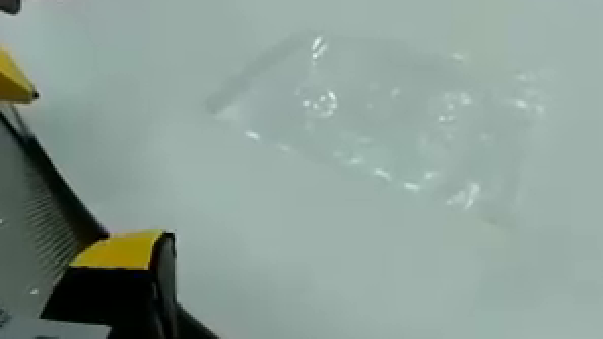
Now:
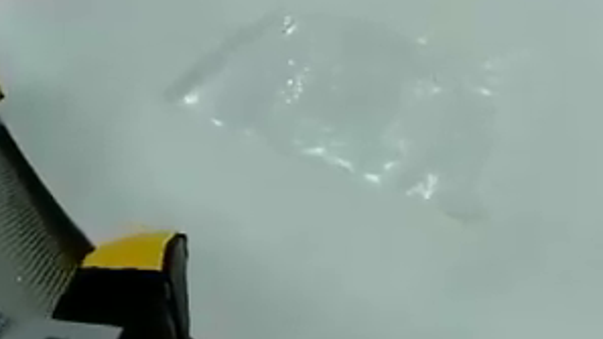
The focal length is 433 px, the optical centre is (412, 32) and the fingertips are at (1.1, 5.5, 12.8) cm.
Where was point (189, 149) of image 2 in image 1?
[223, 161]
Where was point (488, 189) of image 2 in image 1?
[522, 197]
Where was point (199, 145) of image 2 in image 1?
[234, 157]
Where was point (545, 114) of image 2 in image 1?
[575, 124]
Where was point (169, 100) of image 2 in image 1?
[202, 114]
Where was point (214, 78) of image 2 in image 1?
[246, 93]
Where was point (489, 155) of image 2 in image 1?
[523, 164]
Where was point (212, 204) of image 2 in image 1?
[247, 214]
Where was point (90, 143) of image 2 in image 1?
[120, 156]
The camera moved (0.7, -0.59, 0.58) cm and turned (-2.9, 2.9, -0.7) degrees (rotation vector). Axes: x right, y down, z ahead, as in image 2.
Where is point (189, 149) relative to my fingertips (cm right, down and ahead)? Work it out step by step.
Same point in image 1: (223, 161)
Lens distortion: too large to triangulate
Depth ≈ 25.0 cm
Right of the camera ≈ -14.6 cm
Down from the camera ≈ 7.7 cm
Offset = (right, down, depth) − fingertips = (-14.6, 7.7, 25.0) − (1.1, 5.5, 12.8) = (-15.7, 2.2, 12.2) cm
Would the fingertips close on that exact spot? no
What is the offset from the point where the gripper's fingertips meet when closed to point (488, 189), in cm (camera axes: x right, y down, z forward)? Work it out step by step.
Same point in image 1: (522, 197)
Lens distortion: too large to triangulate
Depth ≈ 24.8 cm
Right of the camera ≈ 4.6 cm
Down from the camera ≈ 9.6 cm
Offset = (right, down, depth) − fingertips = (4.6, 9.6, 24.8) − (1.1, 5.5, 12.8) = (3.5, 4.1, 12.0) cm
Would the fingertips close on that exact spot? no
